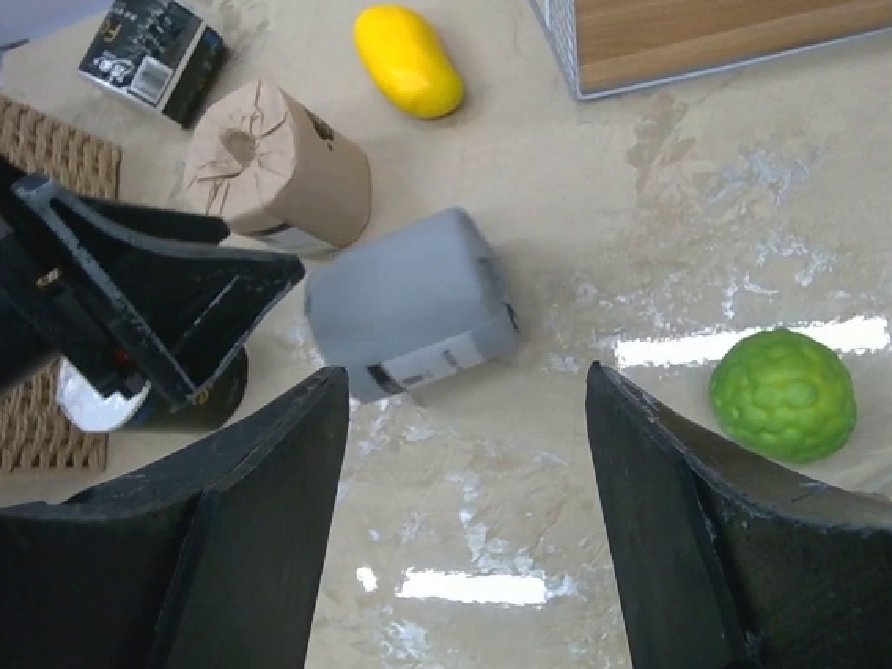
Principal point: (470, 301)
Prompt: What move, in metres along the camera axes (x right, y down, z forward), would bring the gripper's fingertips exactly to the tan roll?
Response: [-0.137, -0.109, 0.280]

